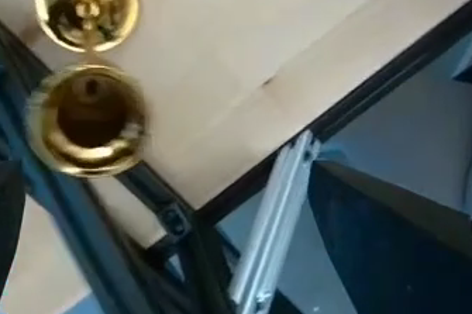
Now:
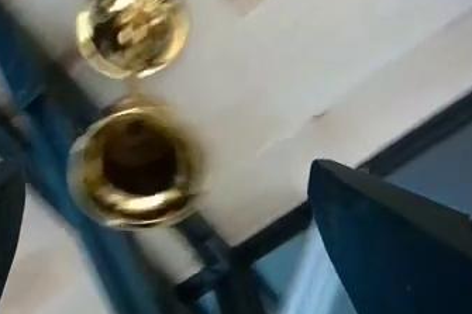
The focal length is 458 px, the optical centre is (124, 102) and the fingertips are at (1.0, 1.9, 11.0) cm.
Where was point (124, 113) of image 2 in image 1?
[78, 70]
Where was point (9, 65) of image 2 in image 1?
out of view
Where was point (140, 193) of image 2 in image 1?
[94, 144]
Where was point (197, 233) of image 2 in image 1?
[158, 195]
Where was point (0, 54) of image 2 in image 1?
out of view
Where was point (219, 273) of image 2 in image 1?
[181, 234]
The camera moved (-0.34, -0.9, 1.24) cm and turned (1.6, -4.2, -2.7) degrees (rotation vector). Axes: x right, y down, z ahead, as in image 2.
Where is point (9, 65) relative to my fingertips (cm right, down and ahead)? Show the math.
Same point in image 1: out of view, so can't triangulate
Depth by eye ≈ 24.8 cm
Right of the camera = (x - centre x) * depth / focal length = (9 - 124) * 24.8 / 458 = -6.2 cm
Down from the camera = (y - centre y) * depth / focal length = (65 - 102) * 24.8 / 458 = -2.0 cm
Offset = (right, down, depth) - fingertips = (-6.2, -2.0, 24.8) - (1.0, 1.9, 11.0) = (-7.2, -3.9, 13.8) cm
Between the fingers? no
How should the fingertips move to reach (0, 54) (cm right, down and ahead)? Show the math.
Same point in image 1: out of view, so can't triangulate
Depth by eye ≈ 25.2 cm
Right of the camera = (x - centre x) * depth / focal length = (0 - 124) * 25.2 / 458 = -6.8 cm
Down from the camera = (y - centre y) * depth / focal length = (54 - 102) * 25.2 / 458 = -2.6 cm
Offset = (right, down, depth) - fingertips = (-6.8, -2.6, 25.2) - (1.0, 1.9, 11.0) = (-7.8, -4.5, 14.2) cm
Between the fingers? no
